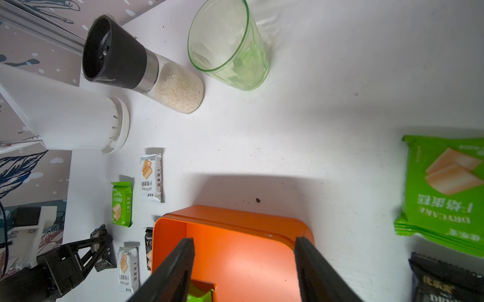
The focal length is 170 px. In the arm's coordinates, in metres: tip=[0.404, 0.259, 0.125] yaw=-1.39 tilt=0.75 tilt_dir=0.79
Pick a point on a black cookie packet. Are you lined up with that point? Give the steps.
Black cookie packet: at (442, 282)
Going straight down, the gripper lands at: (289, 209)
Error right in the picture: about 0.114 m
Error up in the picture: about -0.036 m
Picture right, in the arm's axes = (cos(yaw), sin(yaw)) = (cos(-1.39), sin(-1.39)) = (0.180, -0.984)
Picture up, in the arm's axes = (-sin(yaw), cos(yaw)) = (0.984, 0.180)
Move = error right * picture right + error up * picture up = 0.114 * (0.180, -0.984) + (-0.036) * (0.984, 0.180) = (-0.015, -0.119) m
New position = tip + move = (0.404, 0.259) + (-0.015, -0.119) = (0.389, 0.140) m
Length of the move = sqrt((-0.015)^2 + (-0.119)^2) = 0.120 m
Lined up (within 0.02 m)? 0.120 >= 0.02, so no
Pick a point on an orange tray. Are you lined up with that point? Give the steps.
Orange tray: at (244, 242)
Going straight down, the gripper lands at: (289, 209)
Error right in the picture: about -0.056 m
Error up in the picture: about -0.045 m
Picture right, in the arm's axes = (cos(yaw), sin(yaw)) = (cos(-1.39), sin(-1.39)) = (0.180, -0.984)
Picture up, in the arm's axes = (-sin(yaw), cos(yaw)) = (0.984, 0.180)
Move = error right * picture right + error up * picture up = -0.056 * (0.180, -0.984) + (-0.045) * (0.984, 0.180) = (-0.054, 0.047) m
New position = tip + move = (0.404, 0.259) + (-0.054, 0.047) = (0.350, 0.306) m
Length of the move = sqrt((-0.054)^2 + 0.047^2) = 0.072 m
Lined up (within 0.02 m)? 0.072 >= 0.02, so no
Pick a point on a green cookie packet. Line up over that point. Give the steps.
Green cookie packet: at (121, 187)
Going straight down, the gripper lands at: (289, 209)
Error right in the picture: about -0.324 m
Error up in the picture: about 0.008 m
Picture right, in the arm's axes = (cos(yaw), sin(yaw)) = (cos(-1.39), sin(-1.39)) = (0.180, -0.984)
Picture up, in the arm's axes = (-sin(yaw), cos(yaw)) = (0.984, 0.180)
Move = error right * picture right + error up * picture up = -0.324 * (0.180, -0.984) + 0.008 * (0.984, 0.180) = (-0.050, 0.320) m
New position = tip + move = (0.404, 0.259) + (-0.050, 0.320) = (0.354, 0.579) m
Length of the move = sqrt((-0.050)^2 + 0.320^2) = 0.324 m
Lined up already (within 0.02 m)? 0.324 >= 0.02, so no
